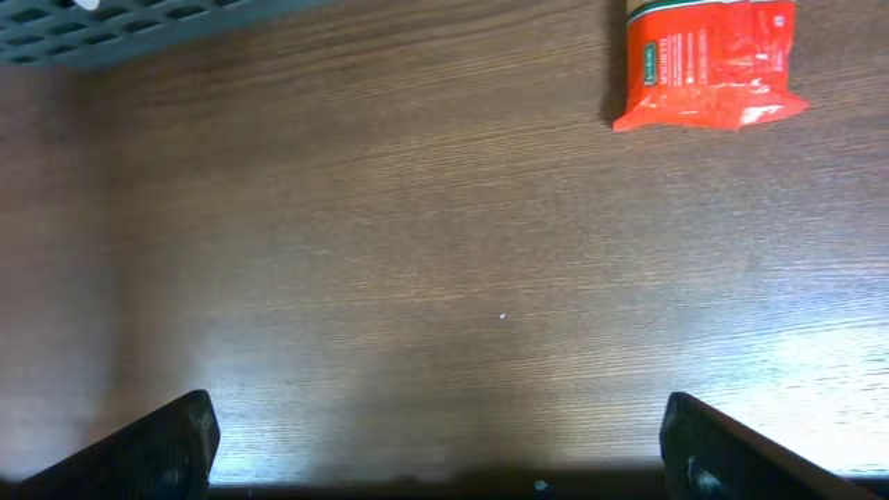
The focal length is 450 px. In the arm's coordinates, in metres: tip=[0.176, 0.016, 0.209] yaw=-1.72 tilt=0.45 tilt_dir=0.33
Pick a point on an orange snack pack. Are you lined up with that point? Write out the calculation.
Orange snack pack: pixel (711, 46)
Spot straight below the gripper: (512, 289)
Offset right in the picture ~ 0.109 m
Offset up in the picture ~ 0.143 m
Picture right, in the arm's axes = (cos(yaw), sin(yaw)) = (cos(-1.72), sin(-1.72)) = (-0.149, -0.989)
Picture up, in the arm's axes = (-sin(yaw), cos(yaw)) = (0.989, -0.149)
Move = offset right * picture right + offset up * picture up = 0.109 * (-0.149, -0.989) + 0.143 * (0.989, -0.149) = (0.125, -0.129) m
Target = tip + move = (0.176, 0.016) + (0.125, -0.129) = (0.301, -0.113) m
Length of the move = sqrt(0.125**2 + (-0.129)**2) = 0.180 m
Lined up (within 0.02 m)? 0.180 >= 0.02, so no
